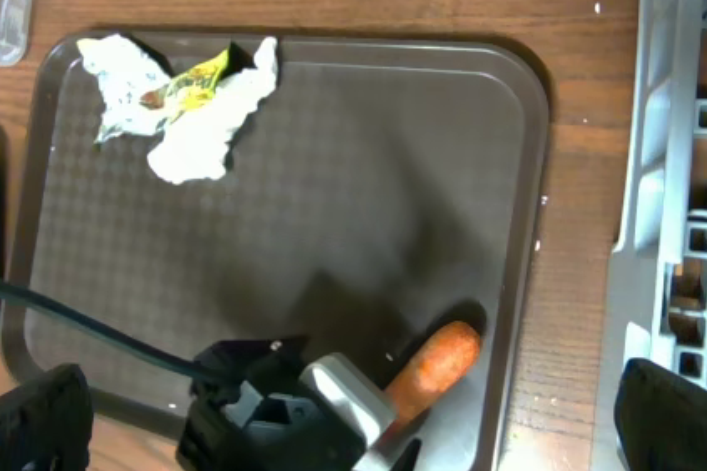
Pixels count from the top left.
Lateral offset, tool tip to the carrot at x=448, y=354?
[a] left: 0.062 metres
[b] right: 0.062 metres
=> [b] right: 0.062 metres
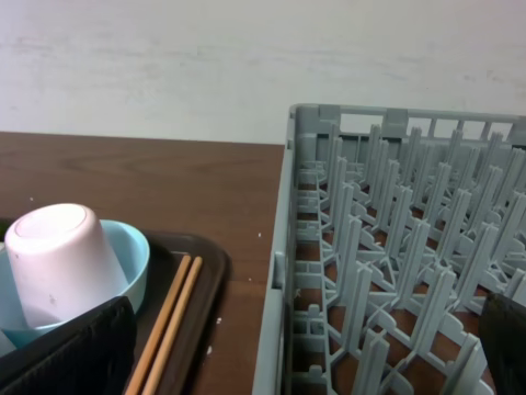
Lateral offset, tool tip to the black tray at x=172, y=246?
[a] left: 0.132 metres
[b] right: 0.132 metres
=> [a] left: 0.132 metres
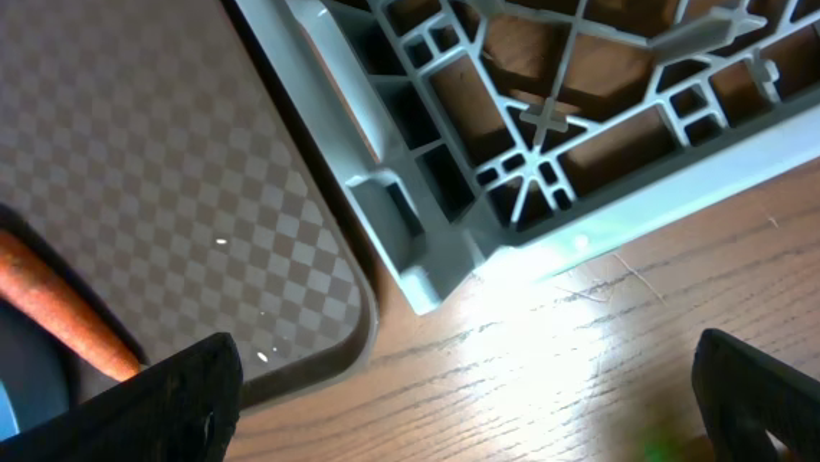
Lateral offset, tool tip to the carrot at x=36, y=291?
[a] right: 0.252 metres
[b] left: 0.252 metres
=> [b] left: 0.252 metres
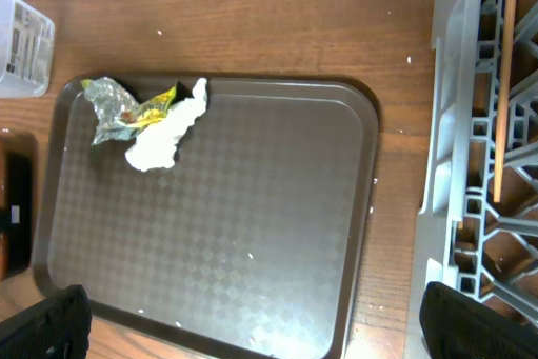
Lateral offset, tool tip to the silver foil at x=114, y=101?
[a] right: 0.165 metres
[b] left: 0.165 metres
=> [b] left: 0.165 metres
